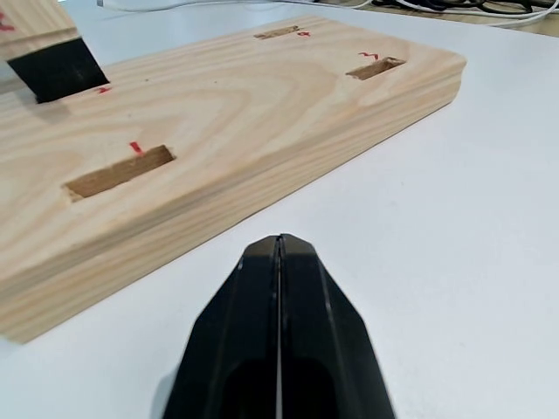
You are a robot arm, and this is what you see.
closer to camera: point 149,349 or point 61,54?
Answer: Point 149,349
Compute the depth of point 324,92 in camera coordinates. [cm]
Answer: 13.5 centimetres
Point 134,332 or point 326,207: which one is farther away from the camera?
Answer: Point 326,207
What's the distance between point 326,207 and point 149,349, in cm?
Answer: 8.8 centimetres
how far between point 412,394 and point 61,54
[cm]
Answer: 21.0 centimetres
